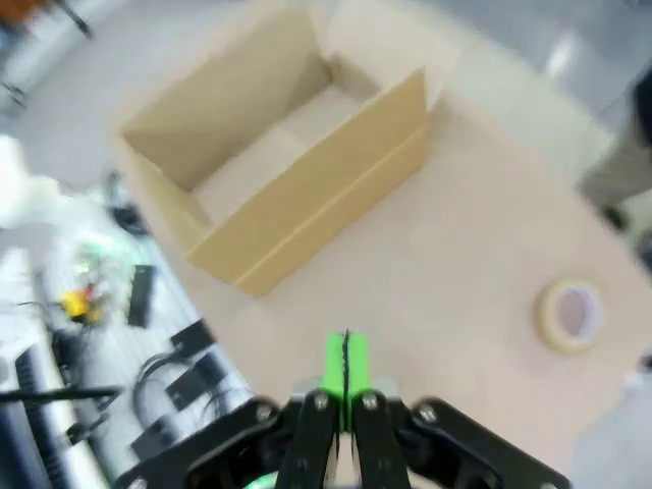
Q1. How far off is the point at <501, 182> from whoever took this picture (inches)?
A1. 21.2 in

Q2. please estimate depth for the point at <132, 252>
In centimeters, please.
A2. 83.6 cm

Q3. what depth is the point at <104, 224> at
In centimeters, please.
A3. 81.5 cm

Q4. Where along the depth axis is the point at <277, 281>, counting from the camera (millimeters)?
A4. 565 mm

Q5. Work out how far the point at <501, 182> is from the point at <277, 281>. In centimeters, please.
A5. 39.0 cm

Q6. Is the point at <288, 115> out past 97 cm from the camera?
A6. nope

